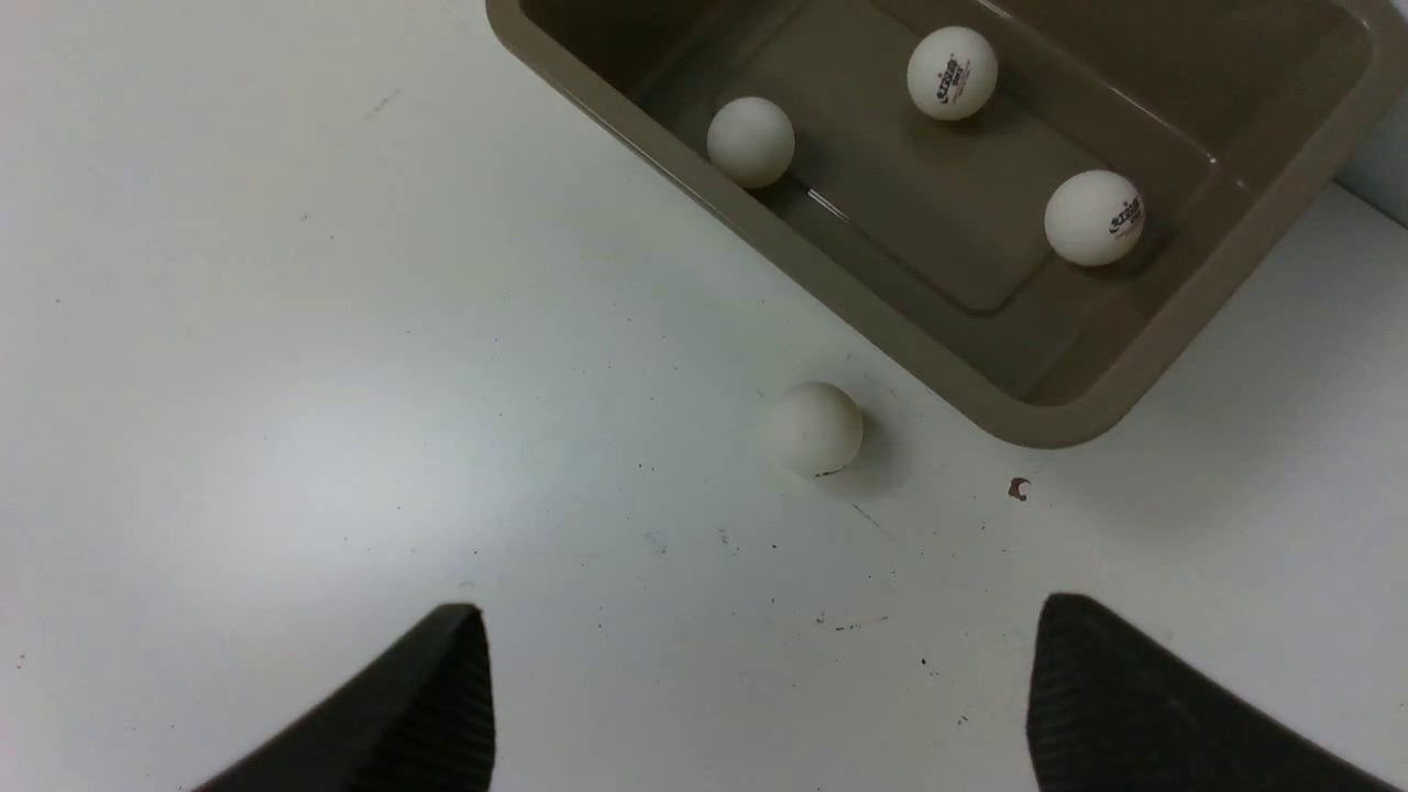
Operator: Give me the range from the camera to the ball at 816,427. Measure in millimetres. No need to be exact. Don't use digits.
Robot: Four hundred eight millimetres.
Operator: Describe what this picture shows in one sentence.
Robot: A view from above a scuffed white surface shows a white ball lying beside a brownish-grey tray that has three more white balls in it, with two dark gripper fingers at the bottom edge.
Operator: is the ball at 816,427 over 90 millimetres wide
Robot: No.
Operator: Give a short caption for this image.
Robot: White balls in and beside a tray
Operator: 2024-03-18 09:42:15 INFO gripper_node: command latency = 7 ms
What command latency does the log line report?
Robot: The log line reports a command latency of 7 ms.
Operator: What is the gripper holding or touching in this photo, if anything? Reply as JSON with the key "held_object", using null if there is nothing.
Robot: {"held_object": null}
